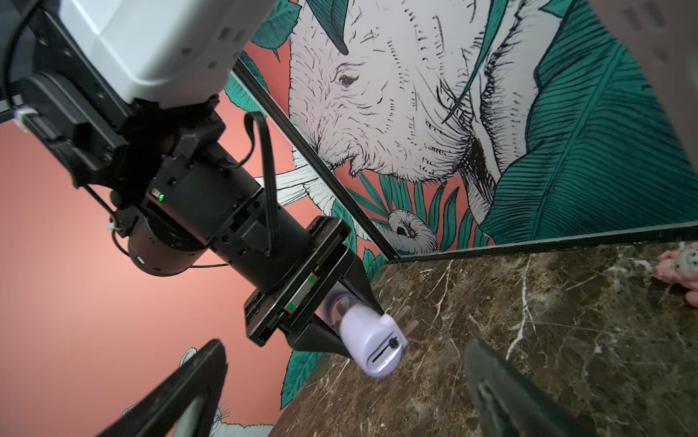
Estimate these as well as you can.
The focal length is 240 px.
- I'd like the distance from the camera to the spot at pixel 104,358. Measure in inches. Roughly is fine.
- Its depth is about 21 inches.
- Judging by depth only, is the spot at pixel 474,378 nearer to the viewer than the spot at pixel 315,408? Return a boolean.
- True
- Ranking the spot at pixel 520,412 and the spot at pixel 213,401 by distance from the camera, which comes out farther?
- It's the spot at pixel 213,401.
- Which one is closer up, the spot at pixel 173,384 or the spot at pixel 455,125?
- Should be the spot at pixel 173,384.
